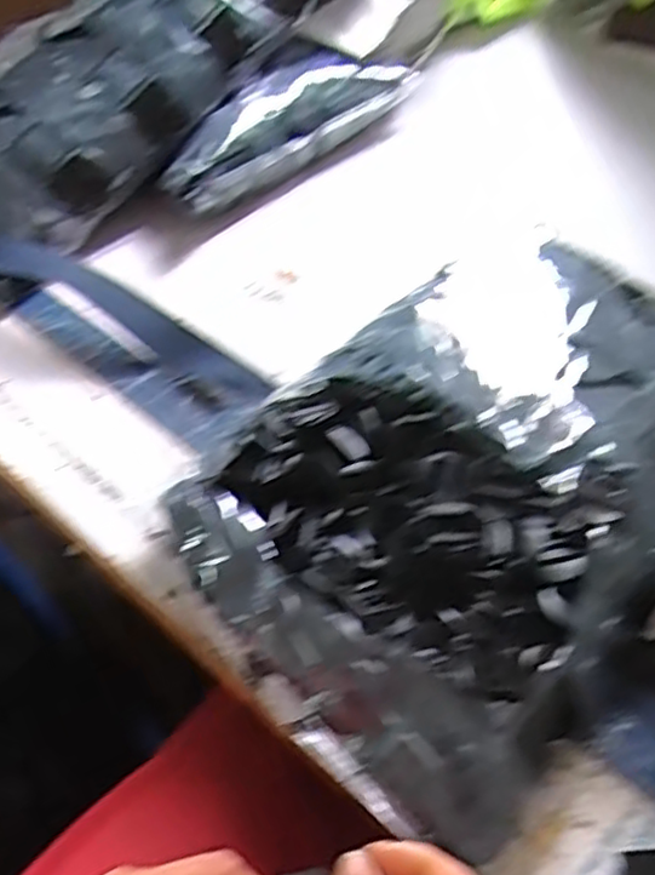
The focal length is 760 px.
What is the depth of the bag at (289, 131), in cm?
70.9
